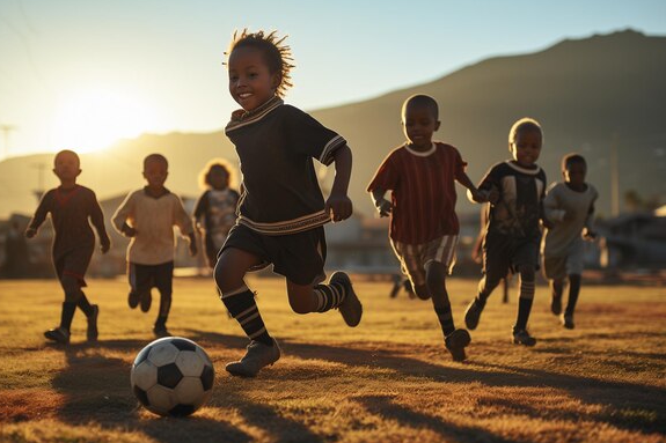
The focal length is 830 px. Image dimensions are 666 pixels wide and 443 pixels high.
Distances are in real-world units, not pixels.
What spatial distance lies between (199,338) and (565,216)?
4.24 m

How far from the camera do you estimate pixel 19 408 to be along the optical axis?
4.48 metres

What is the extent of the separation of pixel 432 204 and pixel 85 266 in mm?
3967

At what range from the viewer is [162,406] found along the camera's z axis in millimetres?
4179

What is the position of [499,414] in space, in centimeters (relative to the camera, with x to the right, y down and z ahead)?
(82, 95, 411)

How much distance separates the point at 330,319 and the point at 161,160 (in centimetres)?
414

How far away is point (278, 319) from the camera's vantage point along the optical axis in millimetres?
12442

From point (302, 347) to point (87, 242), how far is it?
263cm

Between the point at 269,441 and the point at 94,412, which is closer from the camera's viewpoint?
the point at 269,441

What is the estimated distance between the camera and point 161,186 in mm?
9617

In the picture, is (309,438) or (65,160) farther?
(65,160)

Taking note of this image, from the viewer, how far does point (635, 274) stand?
40935mm

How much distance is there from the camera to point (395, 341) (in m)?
8.62

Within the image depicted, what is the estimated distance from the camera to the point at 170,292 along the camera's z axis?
9613 mm

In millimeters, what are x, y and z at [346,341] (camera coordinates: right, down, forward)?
(144, 1249, 8652)

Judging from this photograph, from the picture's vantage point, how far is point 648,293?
22.2 meters

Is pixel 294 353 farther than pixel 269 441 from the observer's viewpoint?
Yes

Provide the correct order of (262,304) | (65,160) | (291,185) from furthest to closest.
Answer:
(262,304), (65,160), (291,185)

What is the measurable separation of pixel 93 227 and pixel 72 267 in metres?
1.12

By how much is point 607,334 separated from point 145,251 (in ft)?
17.1

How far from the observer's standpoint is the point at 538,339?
8564 mm

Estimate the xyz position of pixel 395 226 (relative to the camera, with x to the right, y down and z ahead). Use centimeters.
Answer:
(52, 4, 696)

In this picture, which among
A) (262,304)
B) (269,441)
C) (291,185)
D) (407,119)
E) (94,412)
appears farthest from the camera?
(262,304)
